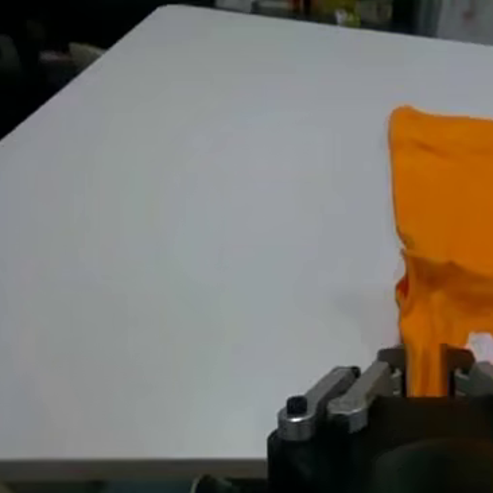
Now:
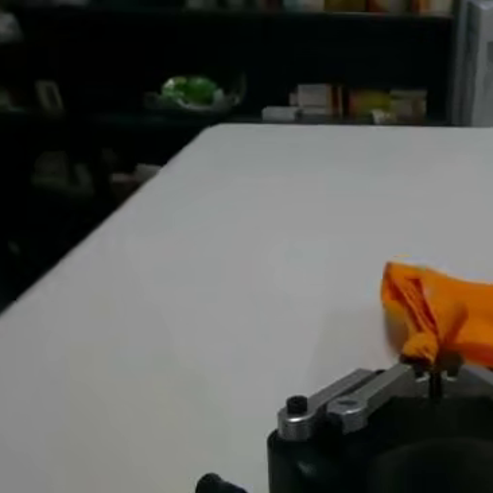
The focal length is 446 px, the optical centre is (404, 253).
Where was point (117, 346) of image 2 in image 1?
[94, 202]
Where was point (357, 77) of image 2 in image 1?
out of view
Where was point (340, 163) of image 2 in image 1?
[298, 59]
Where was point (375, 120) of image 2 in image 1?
[338, 20]
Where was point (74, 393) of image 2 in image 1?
[61, 235]
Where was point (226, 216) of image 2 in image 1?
[187, 98]
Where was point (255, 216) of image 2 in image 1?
[215, 101]
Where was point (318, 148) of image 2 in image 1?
[277, 42]
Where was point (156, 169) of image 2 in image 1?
[95, 50]
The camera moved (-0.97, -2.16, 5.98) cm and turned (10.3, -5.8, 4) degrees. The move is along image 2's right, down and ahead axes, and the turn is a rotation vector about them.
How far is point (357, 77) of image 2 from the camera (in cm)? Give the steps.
Match in image 1: out of view, so can't triangulate
Depth ≈ 180.5 cm
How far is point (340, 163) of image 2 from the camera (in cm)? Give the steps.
Match in image 1: (298, 59)
Lens distortion: small
Corrected for the turn = (298, 59) rotated by (-10.3, 5.8, -4) degrees = (340, 157)
Disparity in y = 157 − 163 = -6 px, too small to triangulate
Depth ≈ 51.5 cm
